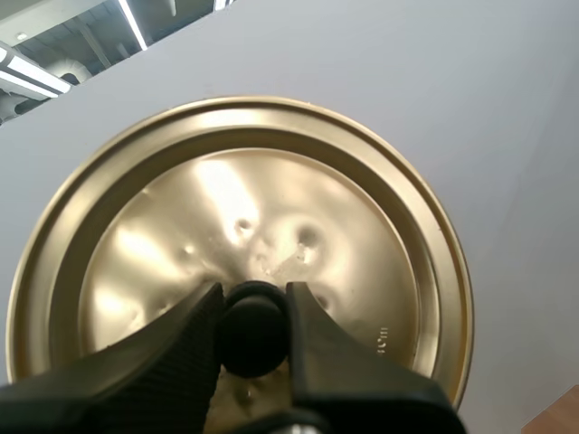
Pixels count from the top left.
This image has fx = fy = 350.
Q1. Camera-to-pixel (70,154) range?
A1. 35.8 cm, roughly.

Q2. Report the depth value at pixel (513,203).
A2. I'd say 51.0 cm.

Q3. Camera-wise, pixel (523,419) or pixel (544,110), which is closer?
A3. Pixel (544,110), by the look of it.

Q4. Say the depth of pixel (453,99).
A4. About 45.7 cm from the camera.

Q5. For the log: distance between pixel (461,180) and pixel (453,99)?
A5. Best guess: 10.9 cm.

